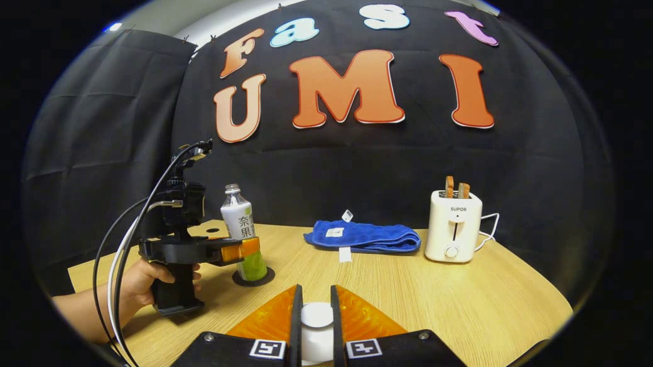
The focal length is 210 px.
Operator: Does pixel (461, 192) fall at a range of less than 20cm from the camera? Reply YES or NO.
Robot: NO.
Operator: How far are the coaster at (262, 281) and pixel (391, 249) from each other?
Robot: 31.9cm.
Operator: Would you say pixel (375, 61) or the white toaster at (453, 226) is farther from the camera?
Robot: Pixel (375, 61).
Operator: Which object, the coaster at (262, 281) or the folded blue towel at (366, 235), has more distance to the camera?
Robot: The folded blue towel.
Operator: Which one's nearer, pixel (197, 232) or the bottle at (240, 219)?
Robot: The bottle at (240, 219).
Operator: Report the depth value at pixel (391, 249).
Robot: 46.4cm.
